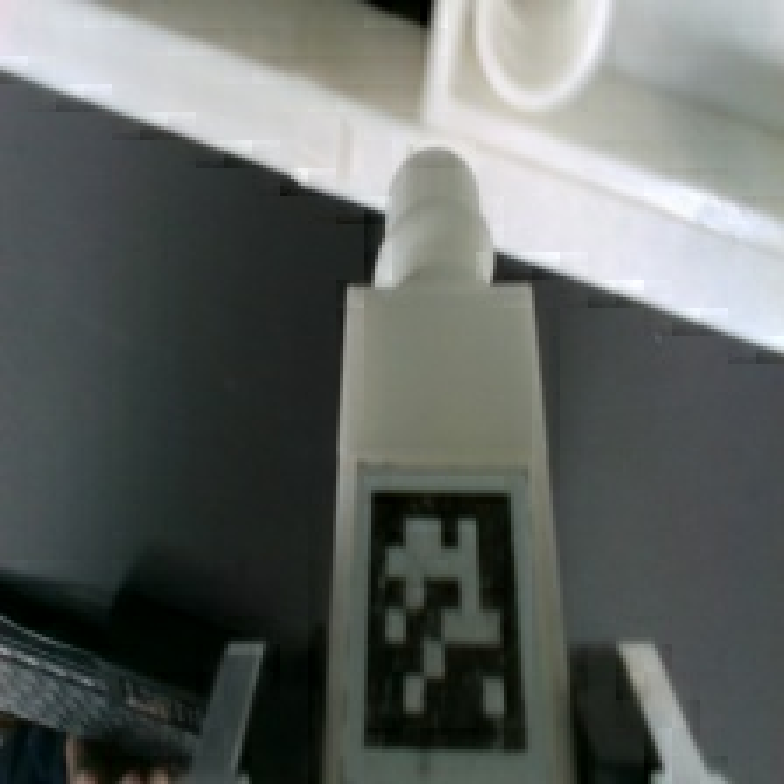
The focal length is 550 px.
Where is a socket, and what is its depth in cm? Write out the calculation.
Position in the image: (526, 43)
Endpoints: (477, 56), (596, 56)
Apparent size = 596 - 477 = 119 px
True size ~ 3.1 cm
Distance from the camera = focal length * true size / apparent size = 550 * 3.1 / 119 = 14.3 cm
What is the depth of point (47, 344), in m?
0.274
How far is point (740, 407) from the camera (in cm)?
23.4
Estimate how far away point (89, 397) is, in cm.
29.1
